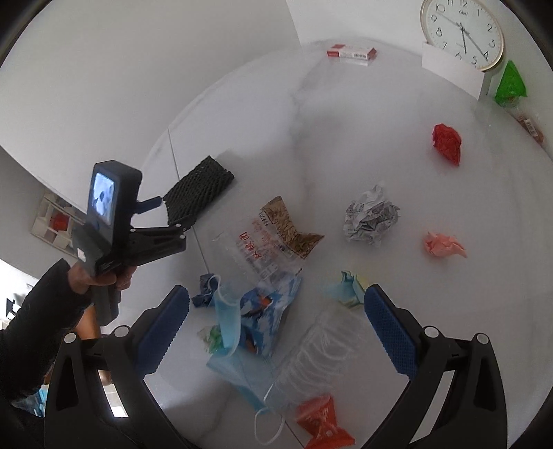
Prompt: How much distance separates the camera from the point at x=295, y=138? No need to be exact. Reply in plain English.
Response: The image puts the point at x=295, y=138 at a depth of 349 millimetres.

Prompt: Compare the point at x=426, y=330 with the point at x=131, y=77: which one is closer to the camera? Reply in plain English.
Response: Out of the point at x=426, y=330 and the point at x=131, y=77, closest to the camera is the point at x=426, y=330.

Prompt: Work out which of the point at x=125, y=178 and the point at x=415, y=74 is closer to the camera. Reply in plain English.
Response: The nearer to the camera, of the point at x=125, y=178 and the point at x=415, y=74, is the point at x=125, y=178.

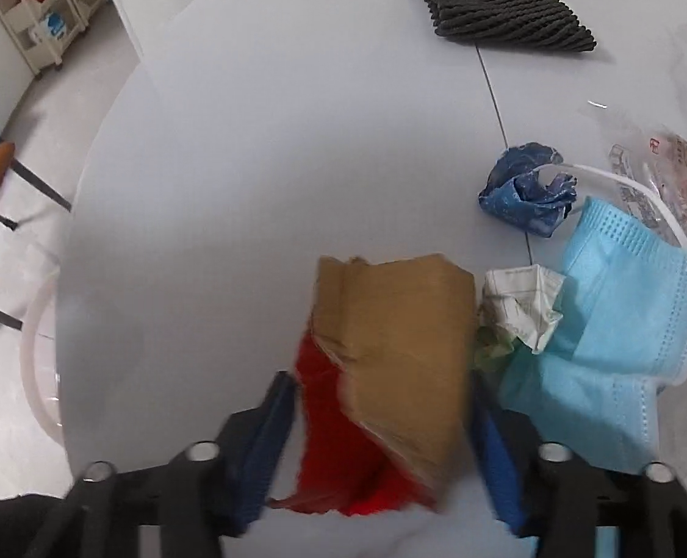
Prompt: How much distance separates the camera from the point at x=581, y=111? No need to be exact. Reply in plain English.
Response: The image puts the point at x=581, y=111 at a depth of 191 millimetres.

Prompt: Compare the point at x=548, y=474 with the point at x=177, y=56: which one is closer to the camera? Reply in plain English.
Response: Out of the point at x=548, y=474 and the point at x=177, y=56, closest to the camera is the point at x=548, y=474.

Prompt: Work out which of the point at x=423, y=70 and the point at x=228, y=450 is closer to the camera. Reply in plain English.
Response: The nearer to the camera, of the point at x=423, y=70 and the point at x=228, y=450, is the point at x=228, y=450.

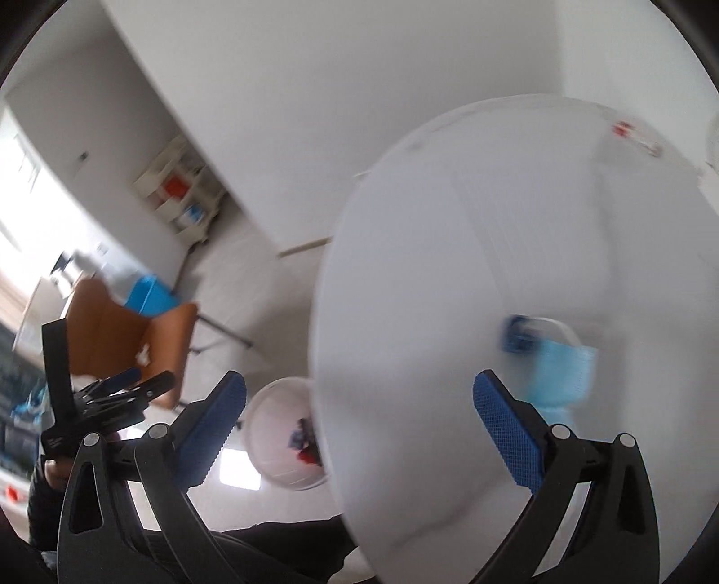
Prompt: How much distance separates the camera from the point at x=535, y=309? No need to be exact. Reply in plain English.
Response: The image puts the point at x=535, y=309 at a depth of 287 millimetres.

Prompt: Compare the point at x=419, y=275 with the point at x=174, y=285: which one is closer to the camera? Reply in plain English.
Response: Out of the point at x=419, y=275 and the point at x=174, y=285, closest to the camera is the point at x=419, y=275.

Prompt: Work out which of the point at x=467, y=442 and the point at x=346, y=370 is closer to the camera. Reply in plain English.
Response: The nearer to the camera, of the point at x=467, y=442 and the point at x=346, y=370, is the point at x=467, y=442.

